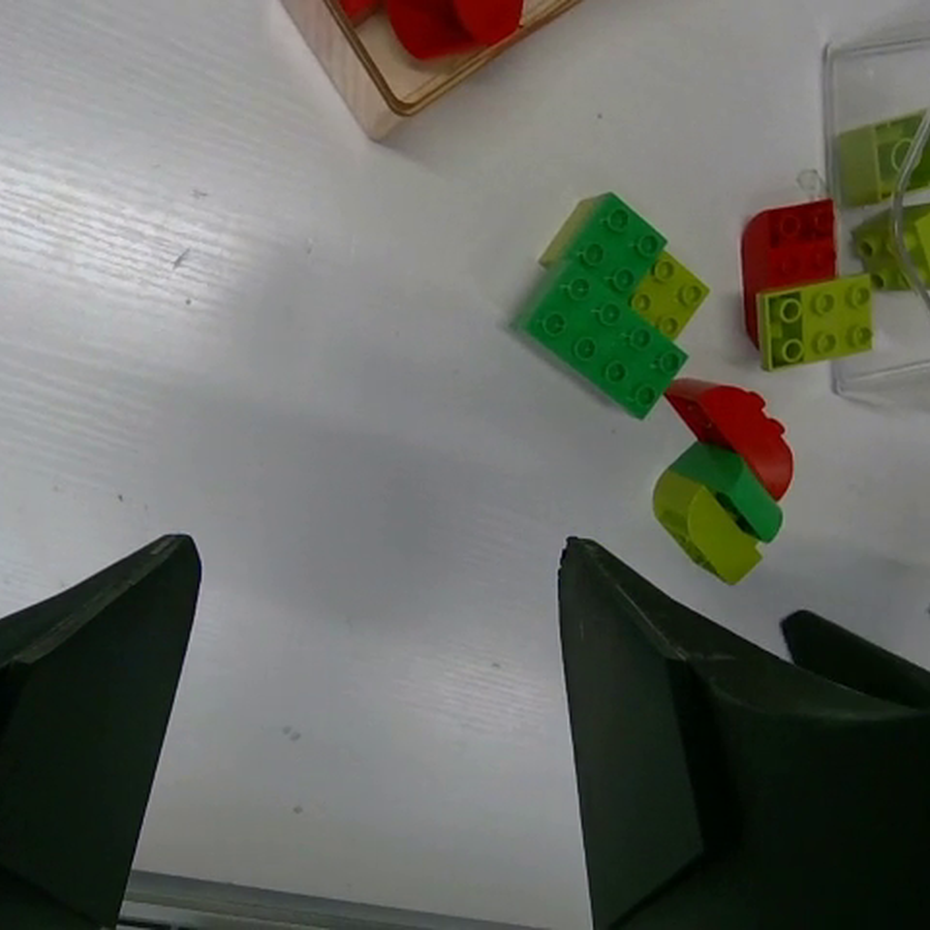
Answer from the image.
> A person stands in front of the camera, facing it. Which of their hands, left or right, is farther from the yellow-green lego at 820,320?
right
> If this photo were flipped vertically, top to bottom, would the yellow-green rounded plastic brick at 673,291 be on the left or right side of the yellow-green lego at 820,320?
left
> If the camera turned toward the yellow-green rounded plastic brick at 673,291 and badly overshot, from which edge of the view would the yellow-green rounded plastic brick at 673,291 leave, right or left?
left
